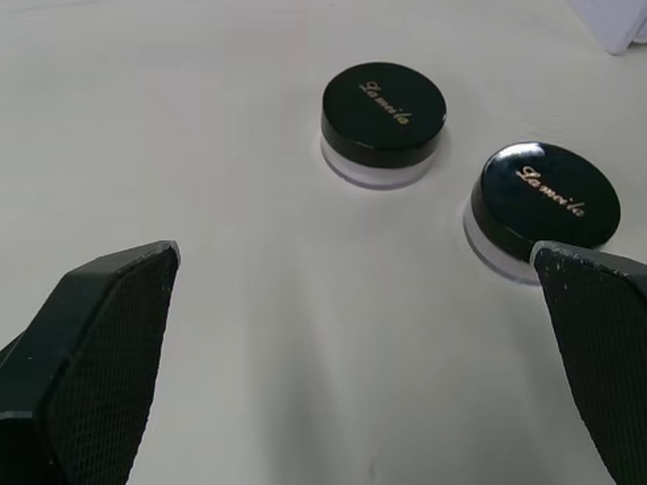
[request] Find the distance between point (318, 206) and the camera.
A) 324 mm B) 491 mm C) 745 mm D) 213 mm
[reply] D
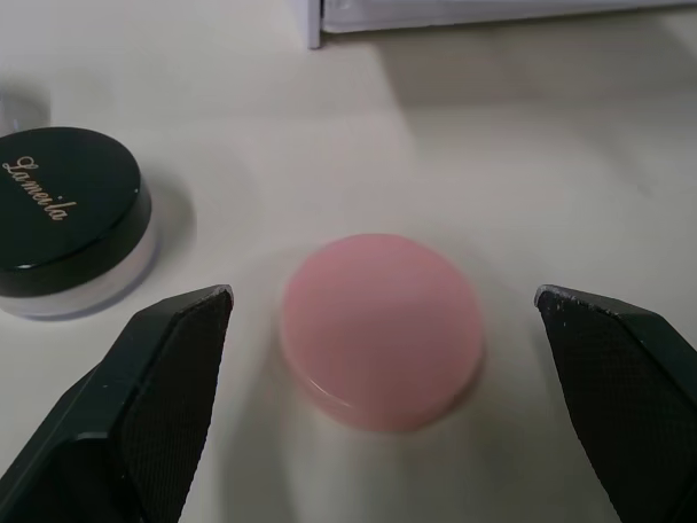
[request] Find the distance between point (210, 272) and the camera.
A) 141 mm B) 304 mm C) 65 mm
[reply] A
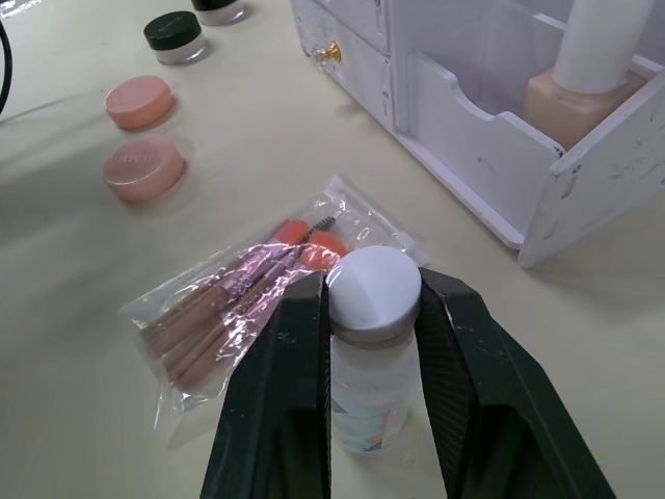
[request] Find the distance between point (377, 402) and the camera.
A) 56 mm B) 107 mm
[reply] B
